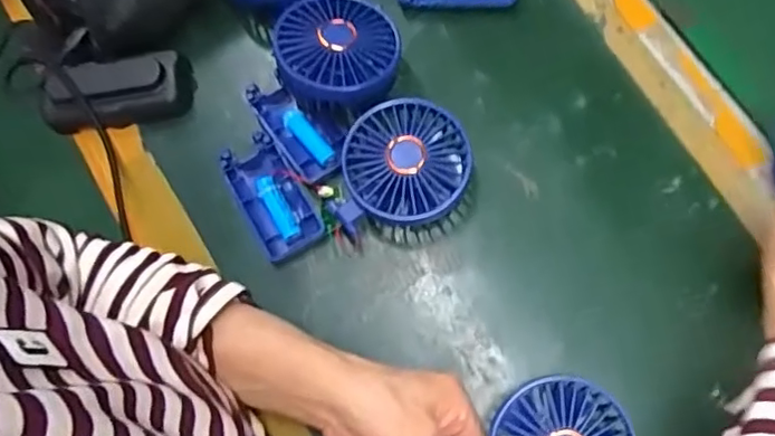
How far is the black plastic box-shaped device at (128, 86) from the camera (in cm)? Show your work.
Edges: (41, 104), (194, 80)
True size ≈ 11.5 cm
Size in pixels = √((194 - 41)² + (104 - 80)²) = 155 px
Focal length ≈ 620 px
Distance from the camera = focal length · true size / size in pixels = 620 · 11.5 / 155 = 46.0 cm
